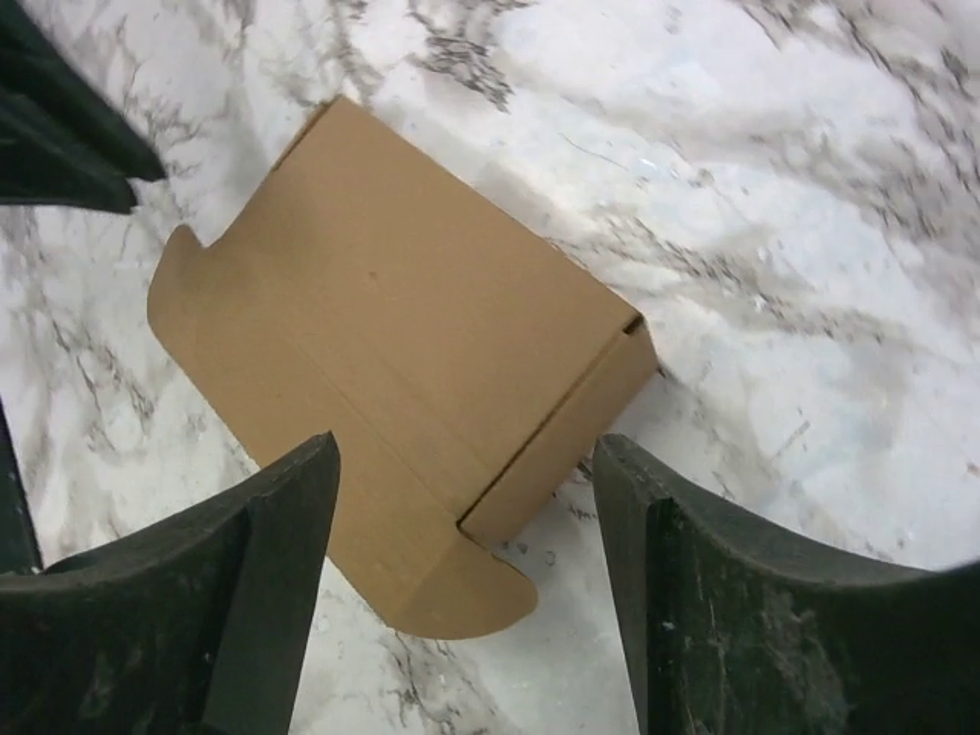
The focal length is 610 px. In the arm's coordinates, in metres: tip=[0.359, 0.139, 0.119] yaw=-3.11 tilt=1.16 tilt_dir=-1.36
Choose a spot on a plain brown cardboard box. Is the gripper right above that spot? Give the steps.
Plain brown cardboard box: pixel (372, 307)
Where the gripper would land: (542, 464)
Gap right in the picture ~ -0.063 m
Gap up in the picture ~ 0.062 m
Picture right, in the arm's axes = (cos(yaw), sin(yaw)) = (cos(-3.11), sin(-3.11)) = (-1.000, -0.032)
Picture up, in the arm's axes = (-sin(yaw), cos(yaw)) = (0.032, -1.000)
Move = gap right * picture right + gap up * picture up = -0.063 * (-1.000, -0.032) + 0.062 * (0.032, -1.000) = (0.065, -0.060) m
New position = tip + move = (0.359, 0.139) + (0.065, -0.060) = (0.424, 0.079) m
Length of the move = sqrt(0.065**2 + (-0.060)**2) = 0.088 m
Lined up (within 0.02 m)? 0.088 >= 0.02, so no
